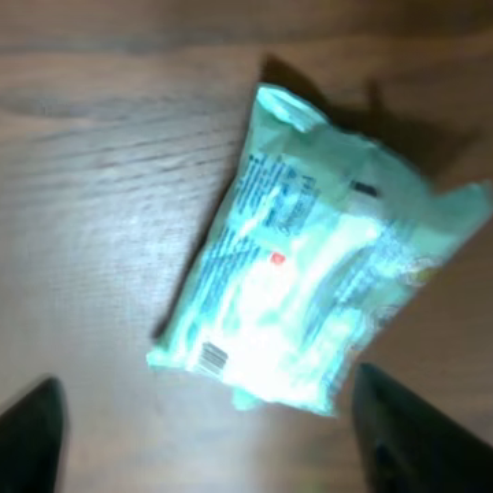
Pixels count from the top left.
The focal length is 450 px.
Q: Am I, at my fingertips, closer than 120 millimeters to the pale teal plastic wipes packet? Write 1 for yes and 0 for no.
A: 1
